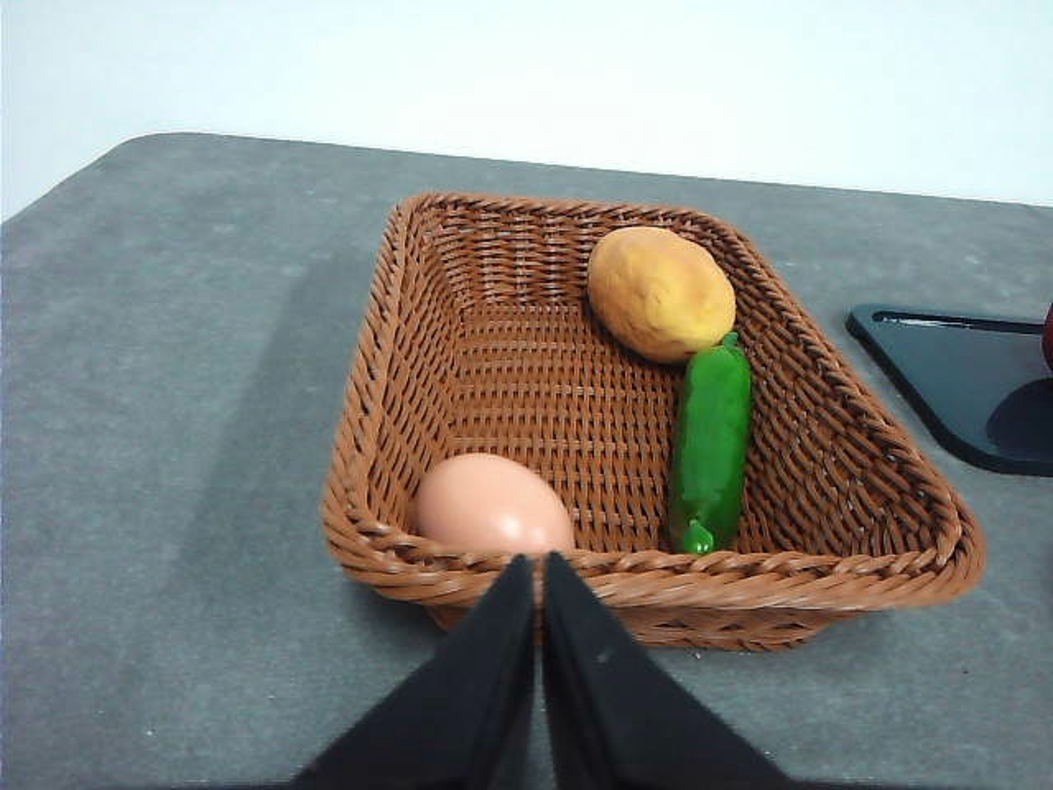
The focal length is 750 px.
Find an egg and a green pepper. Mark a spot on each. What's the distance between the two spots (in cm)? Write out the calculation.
Egg: at (481, 501), depth ≈ 23.9 cm
Green pepper: at (708, 473), depth ≈ 28.5 cm
Offset across the image ≈ 8.3 cm
Depth offset = 28.5 - 23.9 = 4.6 cm
Straight-line distance = sqrt(offset across the image^2 + depth offset^2) = sqrt(8.3^2 + 4.6^2) = 9.5 cm
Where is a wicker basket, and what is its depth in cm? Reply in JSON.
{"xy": [484, 354], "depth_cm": 39.3}
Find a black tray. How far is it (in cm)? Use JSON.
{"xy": [974, 377], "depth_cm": 43.2}
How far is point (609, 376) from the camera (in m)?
0.385
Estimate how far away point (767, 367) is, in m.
0.334
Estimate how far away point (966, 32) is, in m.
0.663
